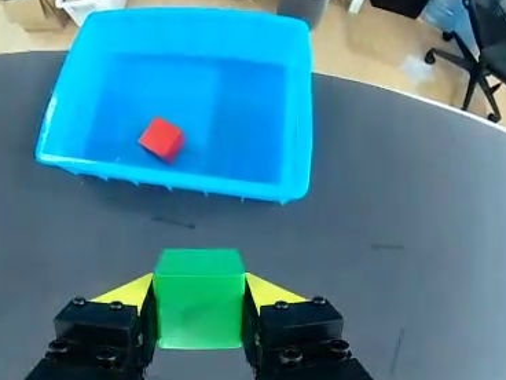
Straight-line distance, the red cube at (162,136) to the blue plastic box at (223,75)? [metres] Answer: 0.101
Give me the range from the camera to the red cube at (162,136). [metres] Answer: 0.255
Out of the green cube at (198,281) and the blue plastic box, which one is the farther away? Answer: blue plastic box
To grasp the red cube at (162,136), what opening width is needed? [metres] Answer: 0.035
